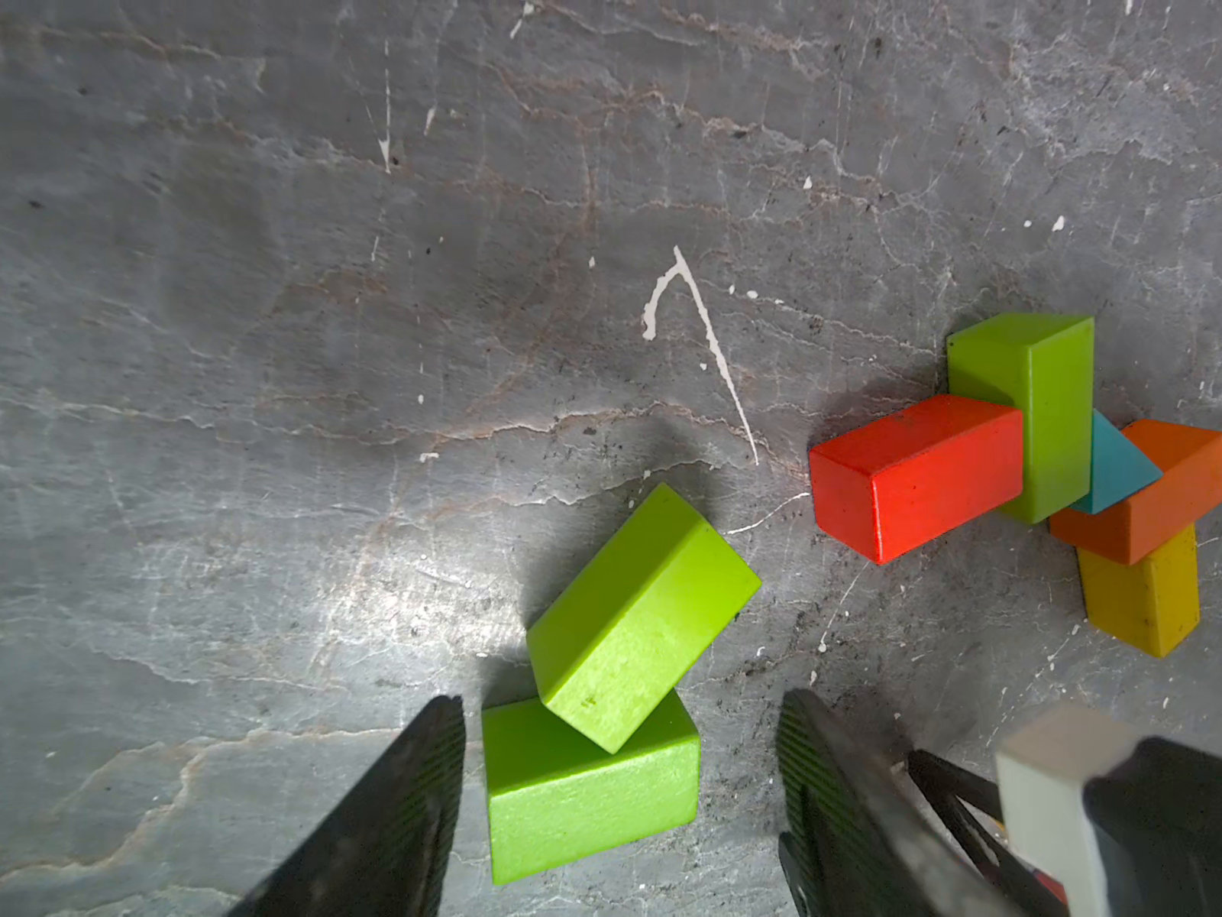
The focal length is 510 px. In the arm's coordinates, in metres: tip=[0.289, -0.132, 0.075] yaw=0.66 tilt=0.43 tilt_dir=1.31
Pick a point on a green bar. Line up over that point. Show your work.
Green bar: at (1041, 396)
Spot straight below the gripper: (548, 578)
Gap right in the picture ≈ 0.152 m
Gap up in the picture ≈ 0.048 m
Picture right, in the arm's axes = (cos(yaw), sin(yaw)) = (cos(0.66), sin(0.66)) = (0.790, 0.613)
Picture up, in the arm's axes = (-sin(yaw), cos(yaw)) = (-0.613, 0.790)
Move = gap right × picture right + gap up × picture up = 0.152 × (0.790, 0.613) + 0.048 × (-0.613, 0.790) = (0.091, 0.131) m
Target = tip + move = (0.289, -0.132) + (0.091, 0.131) = (0.380, -0.001) m
Distance to move = √(0.091² + 0.131²) = 0.160 m
Lined up to begin with (within 0.02 m)? 0.160 ≥ 0.02, so no
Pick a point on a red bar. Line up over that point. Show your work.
Red bar: at (917, 475)
Spot straight below the gripper: (548, 578)
Gap right in the picture ≈ 0.105 m
Gap up in the picture ≈ 0.027 m
Picture right, in the arm's axes = (cos(yaw), sin(yaw)) = (cos(0.66), sin(0.66)) = (0.790, 0.613)
Picture up, in the arm's axes = (-sin(yaw), cos(yaw)) = (-0.613, 0.790)
Move = gap right × picture right + gap up × picture up = 0.105 × (0.790, 0.613) + 0.027 × (-0.613, 0.790) = (0.066, 0.086) m
Target = tip + move = (0.289, -0.132) + (0.066, 0.086) = (0.355, -0.046) m
Distance to move = √(0.066² + 0.086²) = 0.108 m
Lined up to begin with (within 0.02 m)? 0.108 ≥ 0.02, so no
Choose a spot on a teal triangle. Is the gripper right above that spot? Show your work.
Teal triangle: at (1113, 468)
Spot straight below the gripper: (548, 578)
Gap right in the picture ≈ 0.196 m
Gap up in the picture ≈ 0.021 m
Picture right, in the arm's axes = (cos(yaw), sin(yaw)) = (cos(0.66), sin(0.66)) = (0.790, 0.613)
Picture up, in the arm's axes = (-sin(yaw), cos(yaw)) = (-0.613, 0.790)
Move = gap right × picture right + gap up × picture up = 0.196 × (0.790, 0.613) + 0.021 × (-0.613, 0.790) = (0.142, 0.137) m
Target = tip + move = (0.289, -0.132) + (0.142, 0.137) = (0.431, 0.005) m
Distance to move = √(0.142² + 0.137²) = 0.197 m
Lined up (within 0.02 m)? 0.197 ≥ 0.02, so no
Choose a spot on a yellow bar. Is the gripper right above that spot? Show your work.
Yellow bar: at (1144, 592)
Spot straight below the gripper: (548, 578)
Gap right in the picture ≈ 0.246 m
Gap up in the picture ≈ -0.035 m
Picture right, in the arm's axes = (cos(yaw), sin(yaw)) = (cos(0.66), sin(0.66)) = (0.790, 0.613)
Picture up, in the arm's axes = (-sin(yaw), cos(yaw)) = (-0.613, 0.790)
Move = gap right × picture right + gap up × picture up = 0.246 × (0.790, 0.613) + (-0.035) × (-0.613, 0.790) = (0.216, 0.123) m
Target = tip + move = (0.289, -0.132) + (0.216, 0.123) = (0.505, -0.009) m
Distance to move = √(0.216² + 0.123²) = 0.249 m
Lined up (within 0.02 m)? 0.249 ≥ 0.02, so no
